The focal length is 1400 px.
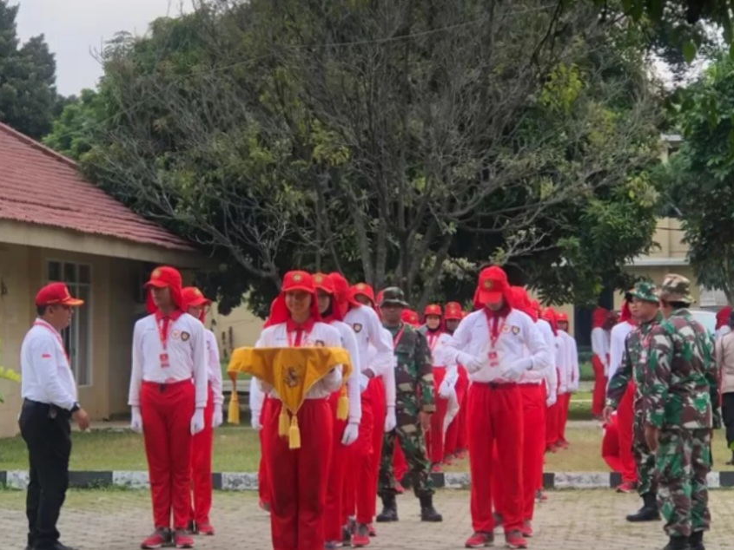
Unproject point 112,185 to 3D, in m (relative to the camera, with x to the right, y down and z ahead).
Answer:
(-4.88, -1.72, 26.87)

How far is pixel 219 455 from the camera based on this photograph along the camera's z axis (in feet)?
61.6

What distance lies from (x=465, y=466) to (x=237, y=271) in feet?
35.7

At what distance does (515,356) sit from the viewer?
11.1 metres

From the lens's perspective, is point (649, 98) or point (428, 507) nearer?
point (428, 507)

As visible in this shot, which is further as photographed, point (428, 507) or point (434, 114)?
point (434, 114)

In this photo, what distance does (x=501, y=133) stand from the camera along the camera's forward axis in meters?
21.9

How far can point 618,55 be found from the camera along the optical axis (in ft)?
73.9

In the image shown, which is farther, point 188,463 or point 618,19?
point 188,463

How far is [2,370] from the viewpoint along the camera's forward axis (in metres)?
16.7

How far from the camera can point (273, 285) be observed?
27.2 m

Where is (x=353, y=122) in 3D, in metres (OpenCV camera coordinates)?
(-0.19, -2.18, 20.03)

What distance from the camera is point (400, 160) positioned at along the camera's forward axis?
2058cm

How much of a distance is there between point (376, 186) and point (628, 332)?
733 cm

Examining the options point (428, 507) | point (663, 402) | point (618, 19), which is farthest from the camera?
point (428, 507)

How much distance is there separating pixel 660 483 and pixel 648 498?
2776 mm

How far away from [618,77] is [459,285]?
493 centimetres

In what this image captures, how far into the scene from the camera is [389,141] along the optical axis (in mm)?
20389

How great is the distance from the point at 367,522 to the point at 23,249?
503 inches

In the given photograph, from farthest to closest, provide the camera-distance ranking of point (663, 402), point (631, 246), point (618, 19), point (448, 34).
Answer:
point (631, 246) → point (448, 34) → point (663, 402) → point (618, 19)

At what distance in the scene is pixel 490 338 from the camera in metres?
11.2

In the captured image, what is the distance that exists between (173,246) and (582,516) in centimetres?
1375

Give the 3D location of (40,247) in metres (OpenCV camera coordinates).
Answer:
(-5.11, -0.43, 21.93)
